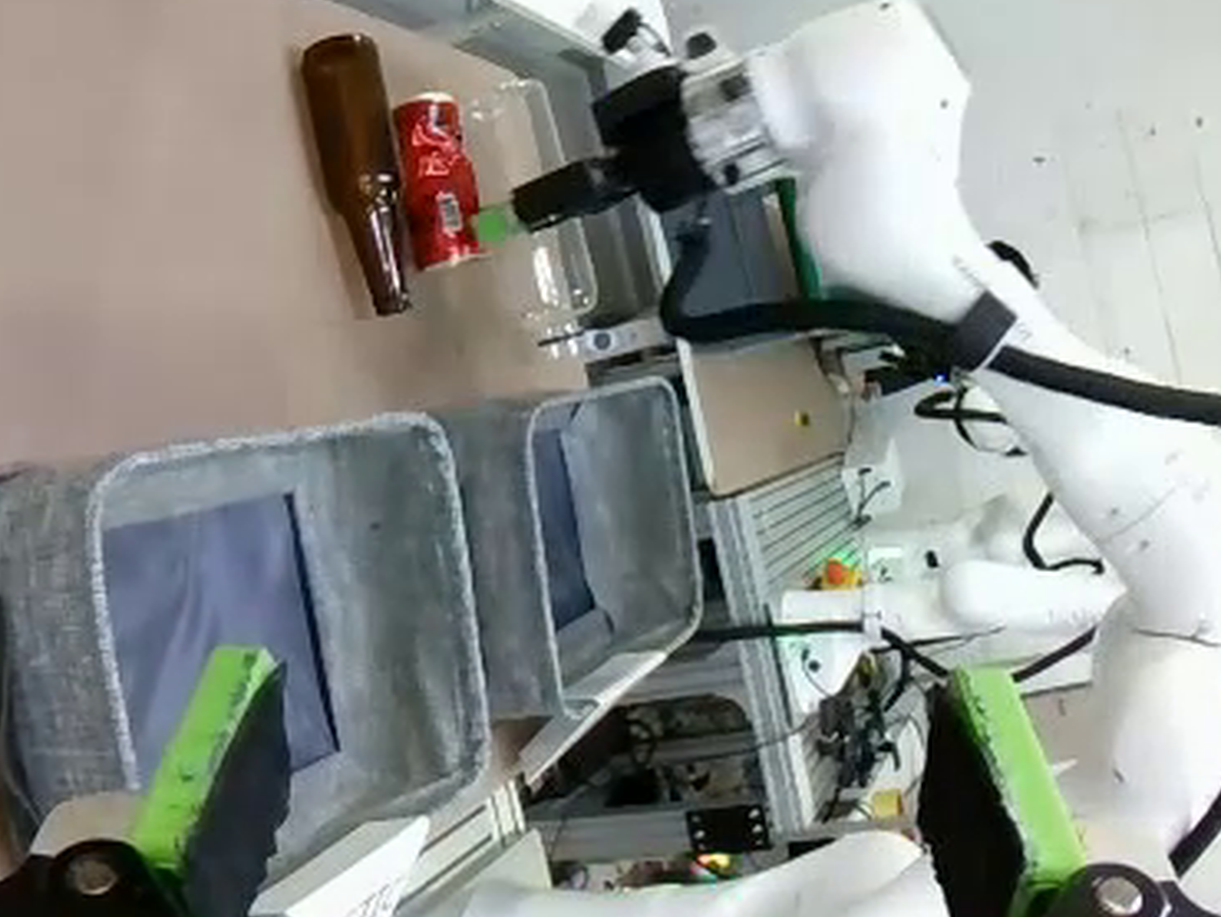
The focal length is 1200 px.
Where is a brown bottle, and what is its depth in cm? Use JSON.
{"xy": [344, 84], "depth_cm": 79.6}
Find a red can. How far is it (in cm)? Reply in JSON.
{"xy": [440, 189], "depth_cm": 88.2}
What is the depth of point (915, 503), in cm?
293.2
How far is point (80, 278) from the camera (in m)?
0.602
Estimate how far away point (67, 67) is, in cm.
61.4
